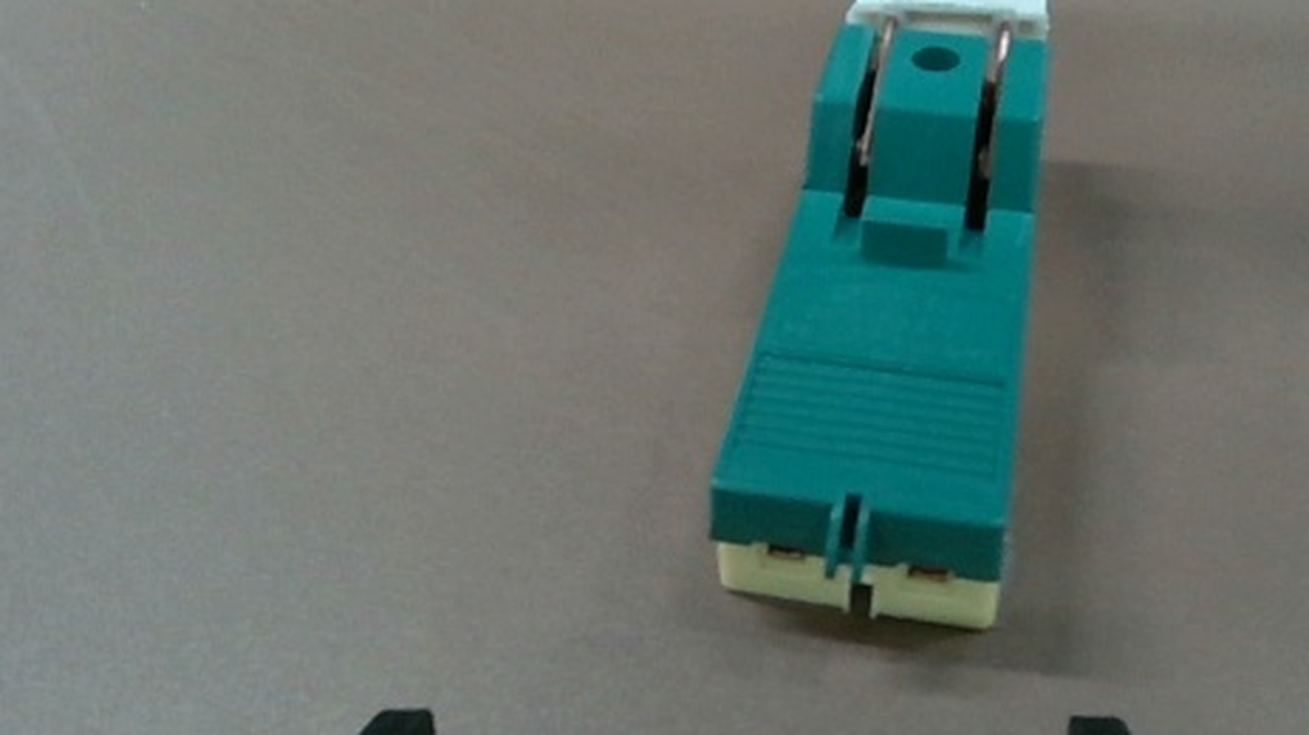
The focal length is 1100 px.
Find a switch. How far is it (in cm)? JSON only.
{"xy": [883, 368], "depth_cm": 17.1}
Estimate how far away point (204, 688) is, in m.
0.167
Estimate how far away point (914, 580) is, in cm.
16.7
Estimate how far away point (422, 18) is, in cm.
31.0
